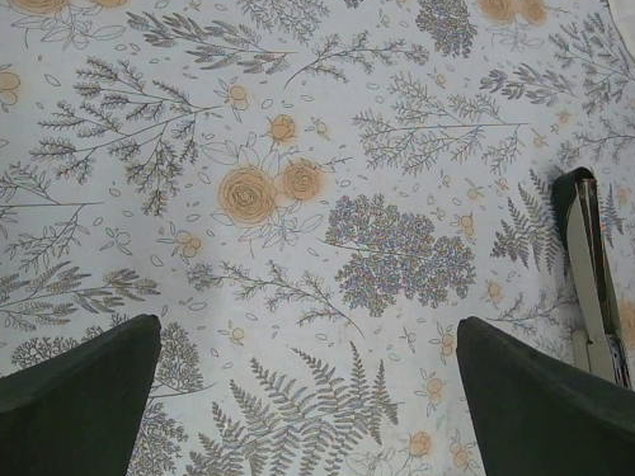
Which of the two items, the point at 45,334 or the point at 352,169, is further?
the point at 352,169

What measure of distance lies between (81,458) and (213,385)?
22.1 cm

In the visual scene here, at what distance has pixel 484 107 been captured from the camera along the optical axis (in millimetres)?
419

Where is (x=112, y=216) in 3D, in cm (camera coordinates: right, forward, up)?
(-12.7, 30.6, 1.3)

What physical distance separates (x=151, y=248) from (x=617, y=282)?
16.00 inches

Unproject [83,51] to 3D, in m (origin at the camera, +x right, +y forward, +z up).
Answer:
(-0.147, 0.313, 0.117)

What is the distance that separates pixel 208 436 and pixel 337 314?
0.385ft

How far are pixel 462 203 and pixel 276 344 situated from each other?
0.618 feet

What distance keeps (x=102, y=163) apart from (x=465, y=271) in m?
0.275

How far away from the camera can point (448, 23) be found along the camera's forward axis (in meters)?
0.417

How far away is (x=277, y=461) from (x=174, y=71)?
26.8 cm

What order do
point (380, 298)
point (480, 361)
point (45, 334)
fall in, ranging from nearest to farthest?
point (480, 361) → point (45, 334) → point (380, 298)

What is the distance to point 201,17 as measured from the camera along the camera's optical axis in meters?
0.342

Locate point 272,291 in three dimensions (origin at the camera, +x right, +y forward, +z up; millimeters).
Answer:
(-31, 335, -36)

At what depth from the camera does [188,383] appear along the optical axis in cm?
30.8

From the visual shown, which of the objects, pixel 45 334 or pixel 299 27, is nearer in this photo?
pixel 45 334

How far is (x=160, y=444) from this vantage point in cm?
29.7

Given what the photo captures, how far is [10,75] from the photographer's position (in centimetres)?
29.6

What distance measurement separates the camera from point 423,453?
35.8 centimetres

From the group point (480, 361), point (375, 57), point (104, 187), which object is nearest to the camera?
point (480, 361)

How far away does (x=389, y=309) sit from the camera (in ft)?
1.193

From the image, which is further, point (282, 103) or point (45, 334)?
point (282, 103)

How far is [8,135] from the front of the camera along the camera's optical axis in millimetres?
292
